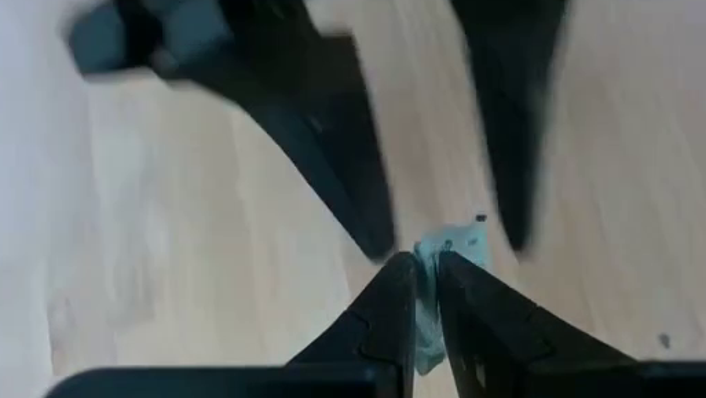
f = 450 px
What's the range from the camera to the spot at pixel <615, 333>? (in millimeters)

155 mm

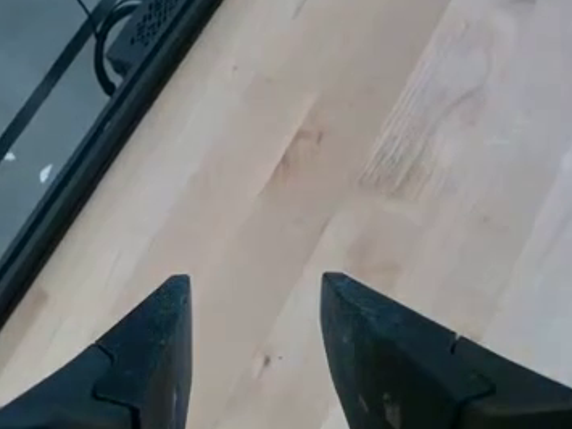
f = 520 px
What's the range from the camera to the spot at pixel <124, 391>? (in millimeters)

60 mm

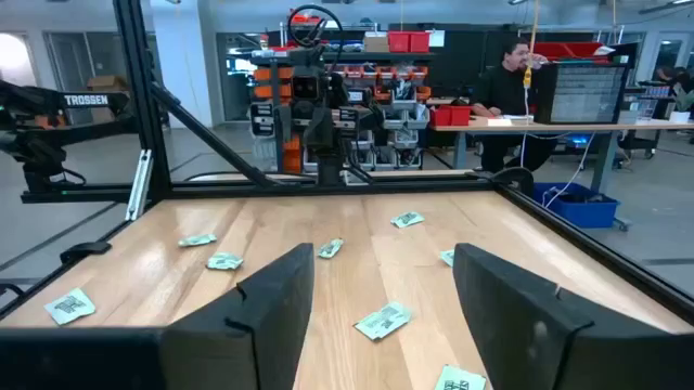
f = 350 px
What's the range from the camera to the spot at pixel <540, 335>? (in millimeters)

66 mm

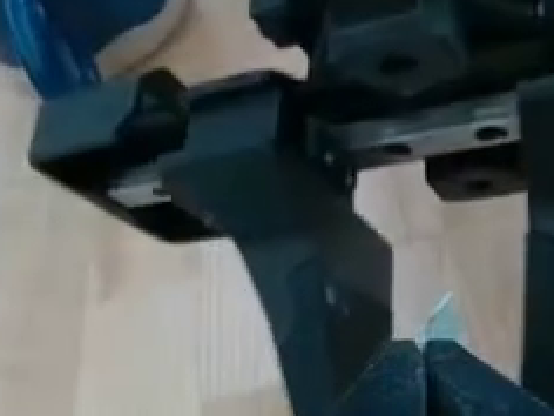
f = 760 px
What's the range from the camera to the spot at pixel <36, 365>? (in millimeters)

289 mm

